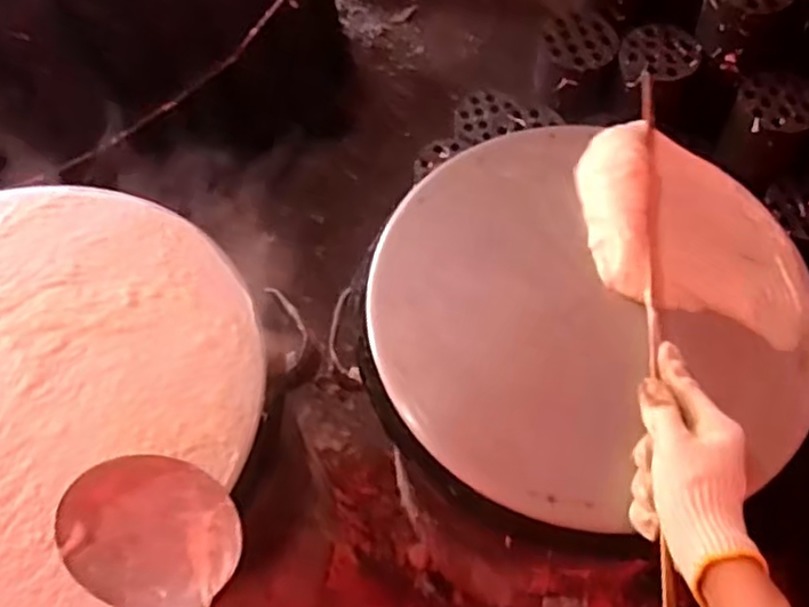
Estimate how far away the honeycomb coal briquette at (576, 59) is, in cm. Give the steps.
Opposite edges: (576, 10), (576, 121)
Real span ≈ 14.2 cm
Apparent span = 121 − 10 = 111 px
Focal length ≈ 750 px
Distance from the camera = focal length × real span ÷ apparent span = 750 × 14.2 ÷ 111 = 95.9 cm
